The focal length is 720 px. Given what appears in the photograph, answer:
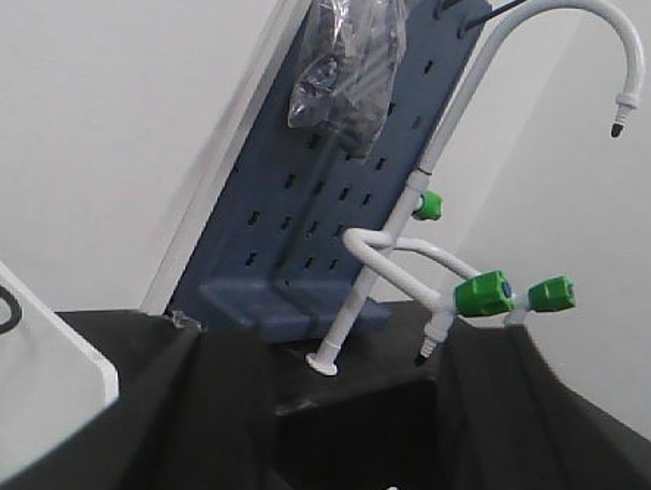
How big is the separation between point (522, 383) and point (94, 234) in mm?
692

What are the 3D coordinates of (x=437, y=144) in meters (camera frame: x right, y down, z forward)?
(0.136, -0.121, 0.870)

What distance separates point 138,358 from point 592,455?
70.1 cm

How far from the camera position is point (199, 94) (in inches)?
29.45

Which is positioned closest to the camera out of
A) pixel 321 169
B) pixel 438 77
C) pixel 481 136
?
pixel 321 169

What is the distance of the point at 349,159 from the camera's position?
977mm

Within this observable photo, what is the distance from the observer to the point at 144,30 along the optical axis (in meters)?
0.655

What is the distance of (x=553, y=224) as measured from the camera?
1.390 m

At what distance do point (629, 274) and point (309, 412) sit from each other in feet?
2.523

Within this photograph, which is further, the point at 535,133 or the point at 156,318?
the point at 535,133

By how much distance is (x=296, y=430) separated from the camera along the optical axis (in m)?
0.761

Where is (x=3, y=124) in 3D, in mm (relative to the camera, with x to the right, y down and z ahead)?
(-262, -99, 601)

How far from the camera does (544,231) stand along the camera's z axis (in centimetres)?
140.0

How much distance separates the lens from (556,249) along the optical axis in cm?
138.6

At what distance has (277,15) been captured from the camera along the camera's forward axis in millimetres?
771

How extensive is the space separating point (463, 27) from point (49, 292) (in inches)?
26.22

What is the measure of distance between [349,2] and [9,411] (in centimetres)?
51.6

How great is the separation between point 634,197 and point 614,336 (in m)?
0.256

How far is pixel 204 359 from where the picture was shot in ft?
0.355

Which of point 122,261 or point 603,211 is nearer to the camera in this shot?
point 122,261

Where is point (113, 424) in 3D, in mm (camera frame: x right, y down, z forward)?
(-25, 21, 89)

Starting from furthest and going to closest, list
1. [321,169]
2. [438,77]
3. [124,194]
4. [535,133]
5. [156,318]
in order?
[535,133] → [438,77] → [321,169] → [156,318] → [124,194]

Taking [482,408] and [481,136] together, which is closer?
[482,408]
